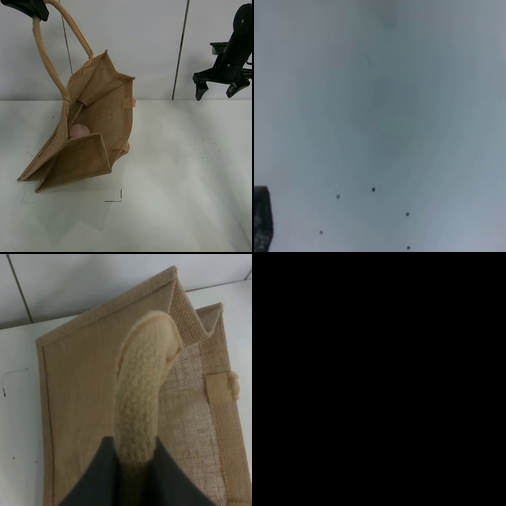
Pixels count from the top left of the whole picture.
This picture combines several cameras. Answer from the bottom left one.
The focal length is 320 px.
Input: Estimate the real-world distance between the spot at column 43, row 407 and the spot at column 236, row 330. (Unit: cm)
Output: Roughly 36.3 cm in a straight line.
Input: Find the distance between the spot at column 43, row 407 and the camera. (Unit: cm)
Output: Around 48.9 cm.
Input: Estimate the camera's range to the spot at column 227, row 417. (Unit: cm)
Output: Its depth is about 45.1 cm.
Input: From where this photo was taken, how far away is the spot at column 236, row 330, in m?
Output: Maybe 0.583 m.
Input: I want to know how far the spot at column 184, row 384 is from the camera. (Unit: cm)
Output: The spot at column 184, row 384 sits about 46.7 cm away.
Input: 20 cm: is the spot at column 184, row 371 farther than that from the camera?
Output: Yes
